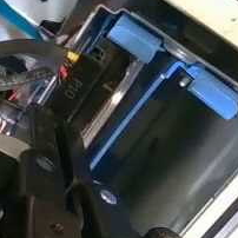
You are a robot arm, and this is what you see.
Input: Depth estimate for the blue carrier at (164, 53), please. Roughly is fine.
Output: Roughly 17 cm from the viewpoint.
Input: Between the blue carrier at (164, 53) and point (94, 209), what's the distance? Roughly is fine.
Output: Close to 7 cm.
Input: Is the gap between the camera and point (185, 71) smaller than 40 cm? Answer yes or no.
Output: Yes
